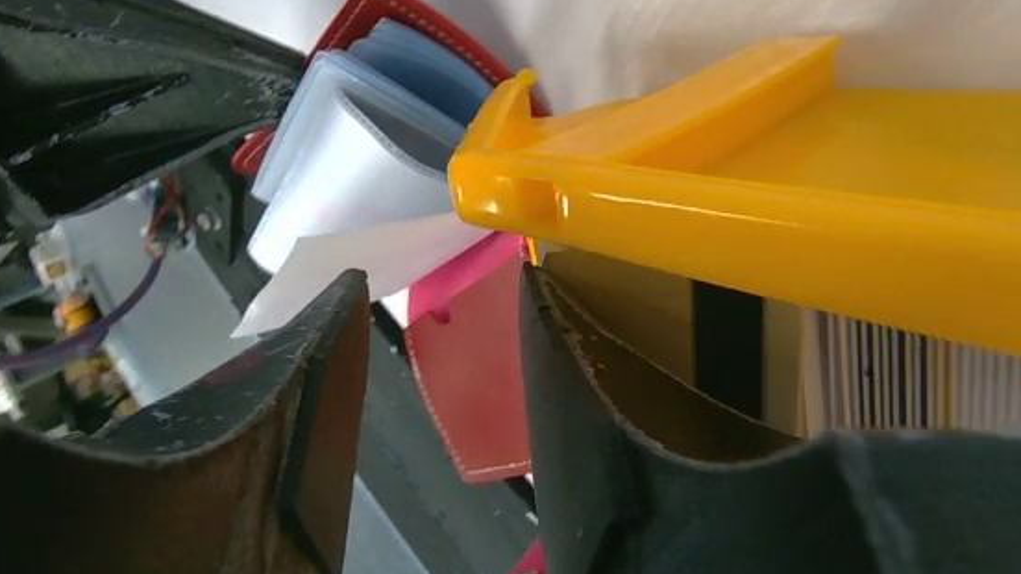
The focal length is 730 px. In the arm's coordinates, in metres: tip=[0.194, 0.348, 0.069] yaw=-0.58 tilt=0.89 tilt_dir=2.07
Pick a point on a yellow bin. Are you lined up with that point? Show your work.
Yellow bin: pixel (868, 204)
Going straight down, the gripper lands at: (615, 191)
Error right in the image ≈ 0.075 m
Error up in the image ≈ 0.057 m
Image right, in the arm's axes = (cos(yaw), sin(yaw)) = (cos(-0.58), sin(-0.58)) = (0.836, -0.548)
Image up, in the arm's axes = (-sin(yaw), cos(yaw)) = (0.548, 0.836)
Move = error right × image right + error up × image up = 0.075 × (0.836, -0.548) + 0.057 × (0.548, 0.836) = (0.094, 0.007) m
Target = tip + move = (0.194, 0.348) + (0.094, 0.007) = (0.288, 0.355) m
Length of the move = √(0.094² + 0.007²) = 0.094 m
Lined up (within 0.02 m)? 0.094 ≥ 0.02, so no
